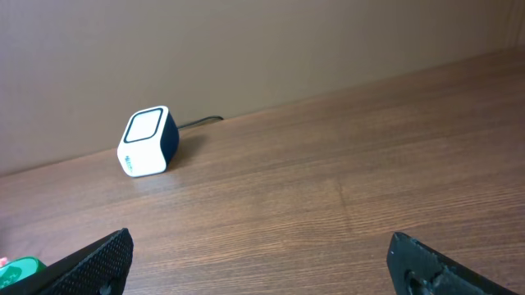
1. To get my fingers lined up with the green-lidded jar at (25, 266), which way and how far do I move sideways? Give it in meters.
left: 0.216
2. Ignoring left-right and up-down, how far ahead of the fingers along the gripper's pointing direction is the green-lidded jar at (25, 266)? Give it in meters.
0.101
